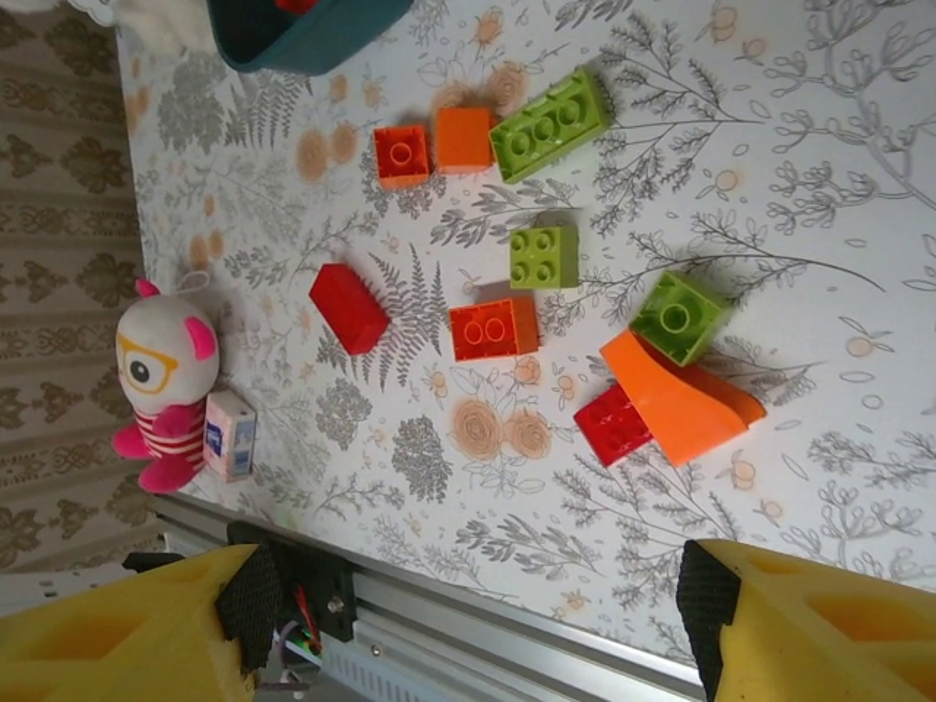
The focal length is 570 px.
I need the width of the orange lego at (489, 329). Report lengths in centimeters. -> about 3.0 centimeters
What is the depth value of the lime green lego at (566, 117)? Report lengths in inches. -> about 11.5 inches
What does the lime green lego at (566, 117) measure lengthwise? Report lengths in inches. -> about 2.6 inches
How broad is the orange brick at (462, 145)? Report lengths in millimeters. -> about 29 millimeters
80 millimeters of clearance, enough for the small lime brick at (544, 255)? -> yes
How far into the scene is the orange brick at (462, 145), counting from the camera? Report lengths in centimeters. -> about 31.9 centimeters
